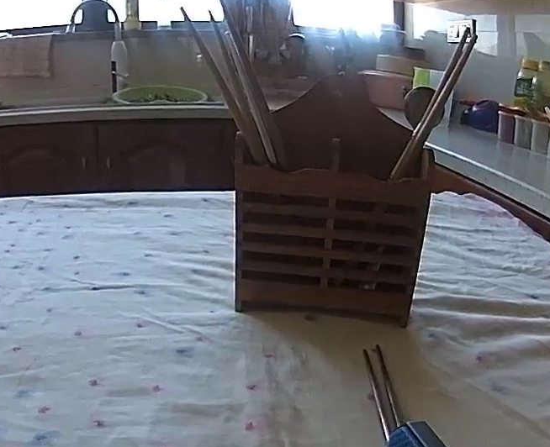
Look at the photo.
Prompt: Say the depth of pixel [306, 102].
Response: Pixel [306, 102] sits about 42.4 cm away.

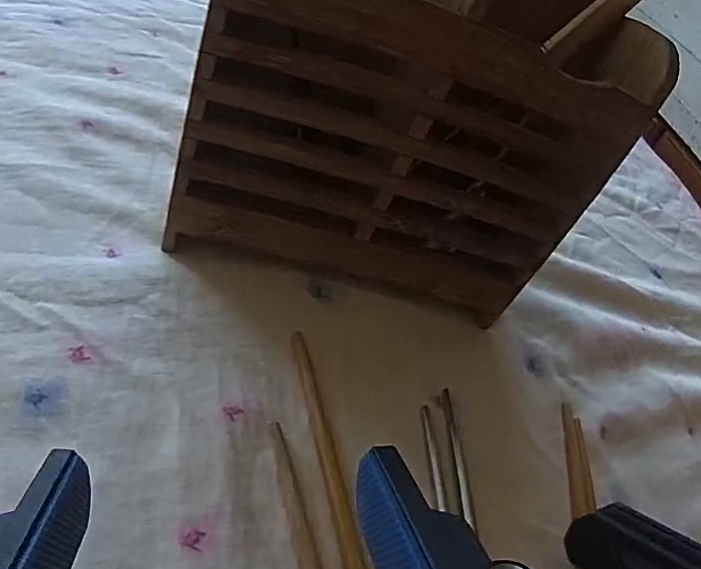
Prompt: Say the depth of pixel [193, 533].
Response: Pixel [193, 533] sits about 15.4 cm away.

